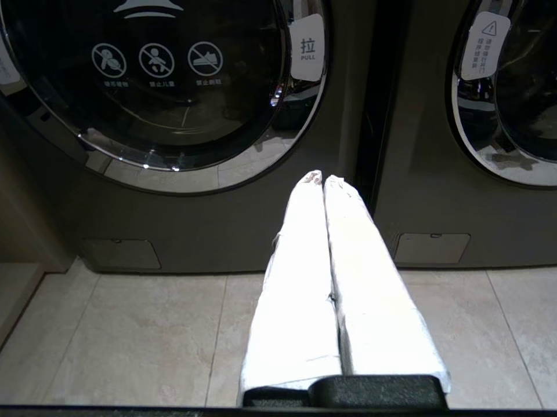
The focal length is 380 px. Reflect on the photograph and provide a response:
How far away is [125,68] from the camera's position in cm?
60.1

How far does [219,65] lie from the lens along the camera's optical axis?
0.60 meters

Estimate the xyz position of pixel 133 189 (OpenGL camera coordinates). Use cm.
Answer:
(-28.6, 3.9, -75.7)

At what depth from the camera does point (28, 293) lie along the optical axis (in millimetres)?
946

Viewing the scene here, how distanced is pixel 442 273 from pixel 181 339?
657 millimetres

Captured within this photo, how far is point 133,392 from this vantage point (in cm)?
77.9

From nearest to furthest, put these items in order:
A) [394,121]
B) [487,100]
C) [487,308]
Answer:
[487,100] → [394,121] → [487,308]

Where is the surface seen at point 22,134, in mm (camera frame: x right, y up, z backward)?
(-459, 134, -690)

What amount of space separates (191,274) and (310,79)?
0.59 metres

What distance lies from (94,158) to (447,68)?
624mm

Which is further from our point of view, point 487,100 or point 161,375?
point 161,375

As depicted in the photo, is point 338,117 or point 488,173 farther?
point 488,173

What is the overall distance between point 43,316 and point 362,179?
32.30 inches

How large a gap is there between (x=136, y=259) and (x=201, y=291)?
17.5 centimetres

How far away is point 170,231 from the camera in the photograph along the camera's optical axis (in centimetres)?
85.1

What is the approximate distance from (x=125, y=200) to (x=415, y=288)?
2.303 ft

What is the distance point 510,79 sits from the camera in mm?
593

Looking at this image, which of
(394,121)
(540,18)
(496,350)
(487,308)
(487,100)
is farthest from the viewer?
(487,308)

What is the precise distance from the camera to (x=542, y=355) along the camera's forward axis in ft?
2.58

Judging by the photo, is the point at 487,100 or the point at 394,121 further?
the point at 394,121

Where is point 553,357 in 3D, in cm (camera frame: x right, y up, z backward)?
(58.9, -31.9, -78.5)

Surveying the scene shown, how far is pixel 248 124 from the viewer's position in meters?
0.67

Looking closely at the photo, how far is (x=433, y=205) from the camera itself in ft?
2.59
